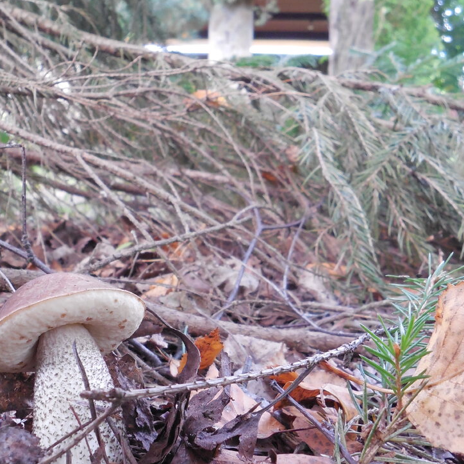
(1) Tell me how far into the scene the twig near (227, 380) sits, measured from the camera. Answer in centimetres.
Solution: 25.8 cm.
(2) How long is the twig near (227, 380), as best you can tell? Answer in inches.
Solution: 4.7 in.
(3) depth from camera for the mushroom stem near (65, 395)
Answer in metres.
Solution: 0.317 m.
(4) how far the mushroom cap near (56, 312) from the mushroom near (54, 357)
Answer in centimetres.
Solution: 3.6 cm.
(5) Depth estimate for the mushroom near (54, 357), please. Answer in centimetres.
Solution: 32.0 cm.
